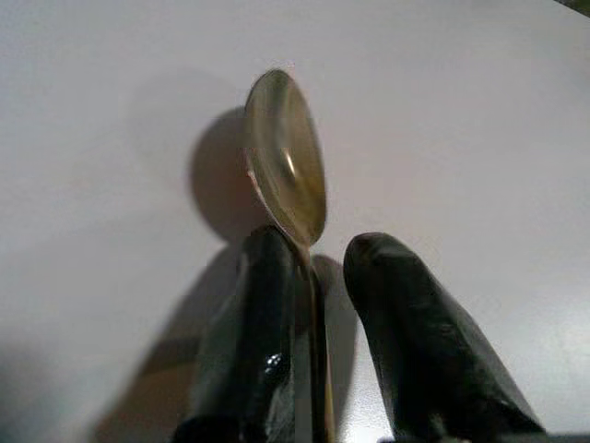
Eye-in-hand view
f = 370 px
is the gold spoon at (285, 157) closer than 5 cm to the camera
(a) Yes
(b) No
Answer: (b) No
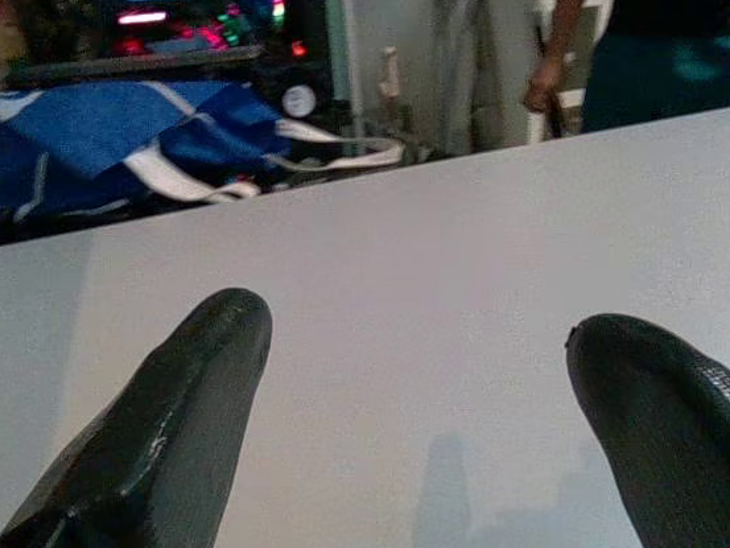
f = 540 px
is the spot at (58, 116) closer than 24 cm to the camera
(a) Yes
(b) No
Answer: (b) No
